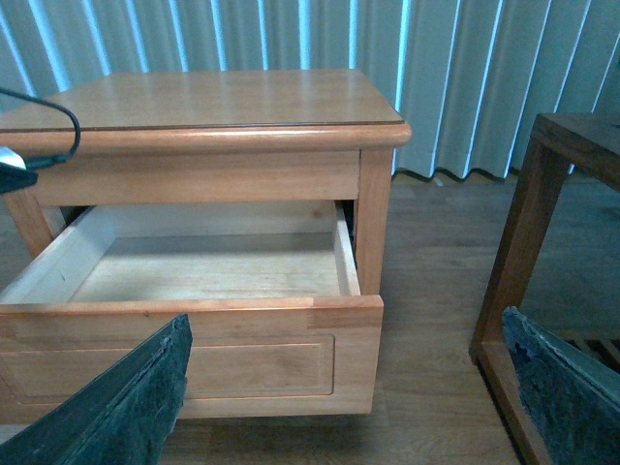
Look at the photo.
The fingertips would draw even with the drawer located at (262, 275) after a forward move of 336 millimeters.
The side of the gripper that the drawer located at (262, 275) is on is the left.
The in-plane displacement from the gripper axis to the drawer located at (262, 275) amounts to 73 millimeters to the left and 227 millimeters down.
